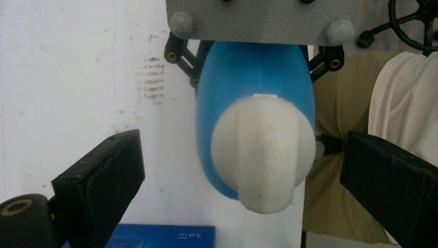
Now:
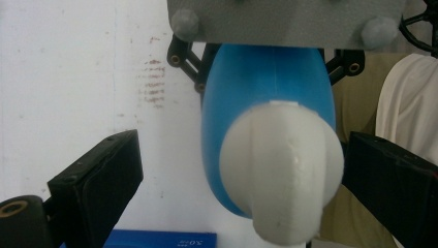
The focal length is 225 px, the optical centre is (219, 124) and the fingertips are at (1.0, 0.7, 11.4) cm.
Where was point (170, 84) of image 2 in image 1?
[169, 81]
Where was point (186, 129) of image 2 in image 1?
[185, 125]
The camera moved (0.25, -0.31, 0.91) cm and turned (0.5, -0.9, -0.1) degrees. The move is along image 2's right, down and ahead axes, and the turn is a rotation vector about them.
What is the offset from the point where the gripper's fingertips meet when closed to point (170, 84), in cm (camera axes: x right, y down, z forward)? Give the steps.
Same point in image 1: (169, 81)
Lens distortion: small
With the camera's turn undone = (169, 81) rotated by (-0.5, 0.9, 0.1) degrees = (173, 83)
Disparity in x = 173 - 170 = 3 px, too small to triangulate
Estimated depth ≈ 33.3 cm
Right of the camera = (x - centre x) × depth / focal length = (170 - 219) × 33.3 / 225 = -7.3 cm
Down from the camera = (y - centre y) × depth / focal length = (84 - 124) × 33.3 / 225 = -5.9 cm
Offset = (right, down, depth) - fingertips = (-7.3, -5.9, 33.3) - (1.0, 0.7, 11.4) = (-8.3, -6.6, 21.9) cm
Between the fingers? no
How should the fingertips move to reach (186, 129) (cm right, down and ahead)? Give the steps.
Same point in image 1: (185, 125)
Lens distortion: small
With the camera's turn undone = (185, 125) rotated by (-0.5, 0.9, 0.1) degrees = (189, 127)
Disparity in x = 189 - 186 = 3 px, too small to triangulate
Estimated depth ≈ 33.5 cm
Right of the camera = (x - centre x) × depth / focal length = (186 - 219) × 33.5 / 225 = -4.9 cm
Down from the camera = (y - centre y) × depth / focal length = (129 - 124) × 33.5 / 225 = 0.7 cm
Offset = (right, down, depth) - fingertips = (-4.9, 0.7, 33.5) - (1.0, 0.7, 11.4) = (-5.9, 0.0, 22.1) cm
Between the fingers? no
